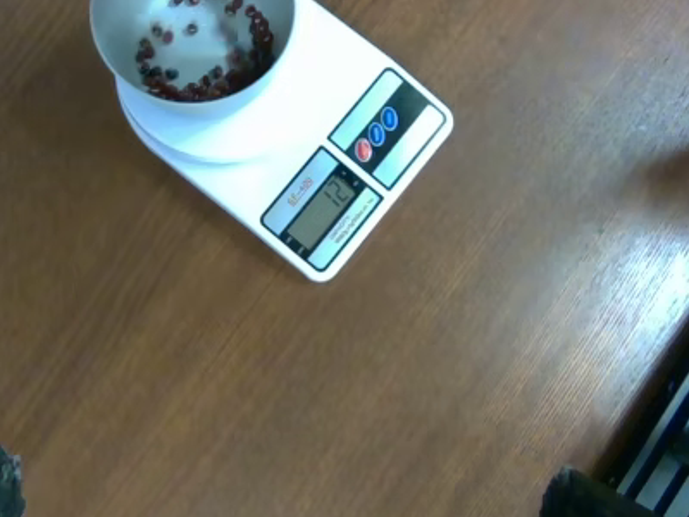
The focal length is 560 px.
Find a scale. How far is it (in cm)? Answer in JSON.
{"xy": [307, 161], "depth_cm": 37.7}
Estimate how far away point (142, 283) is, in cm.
39.0
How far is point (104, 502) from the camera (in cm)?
37.1
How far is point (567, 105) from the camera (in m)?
0.406
